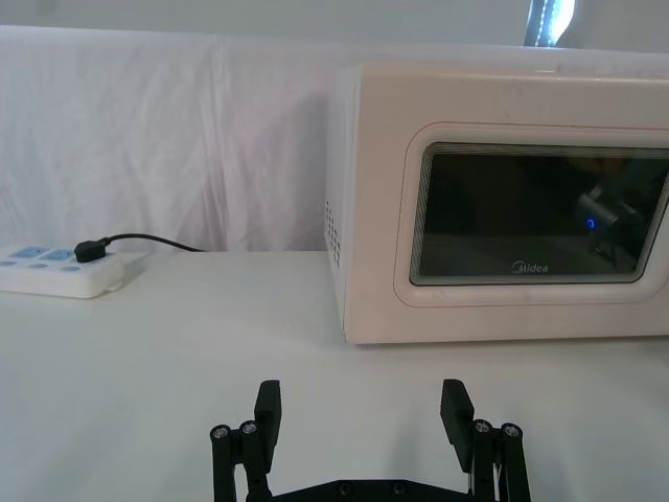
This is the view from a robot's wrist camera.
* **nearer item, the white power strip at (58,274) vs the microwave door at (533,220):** microwave door
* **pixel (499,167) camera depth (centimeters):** 33.7
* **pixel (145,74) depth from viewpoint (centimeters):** 59.1
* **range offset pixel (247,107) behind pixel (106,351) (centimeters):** 23.8
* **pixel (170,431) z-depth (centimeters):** 29.4
